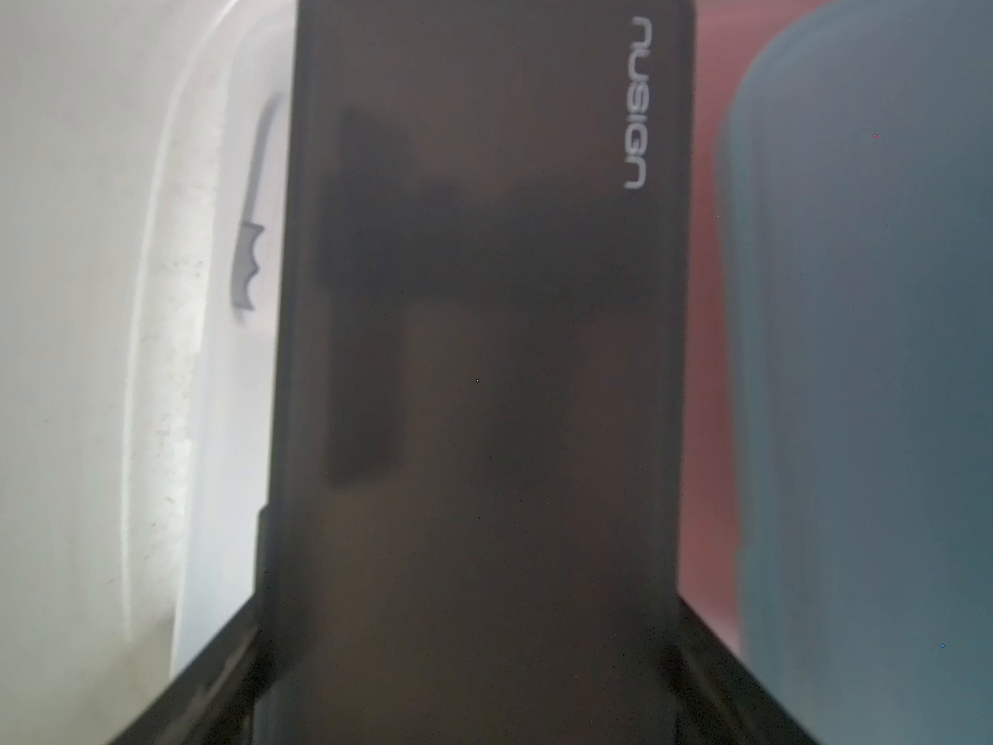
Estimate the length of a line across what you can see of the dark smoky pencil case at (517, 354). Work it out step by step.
True size ≈ 6.5 cm
Opposite edges: (279, 349), (683, 359)
Size in the image = √((683 - 279)² + (359 - 349)²) = 404 px
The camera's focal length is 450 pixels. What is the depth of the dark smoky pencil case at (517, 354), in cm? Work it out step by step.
Depth = focal length × true size / size in the image = 450 × 6.5 / 404 = 7.2 cm
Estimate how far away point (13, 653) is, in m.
0.178
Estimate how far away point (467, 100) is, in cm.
7.4
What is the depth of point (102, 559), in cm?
16.8
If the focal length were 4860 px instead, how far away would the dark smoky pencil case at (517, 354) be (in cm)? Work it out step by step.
Depth = focal length × true size / size in the image = 4860 × 6.5 / 404 = 78.2 cm
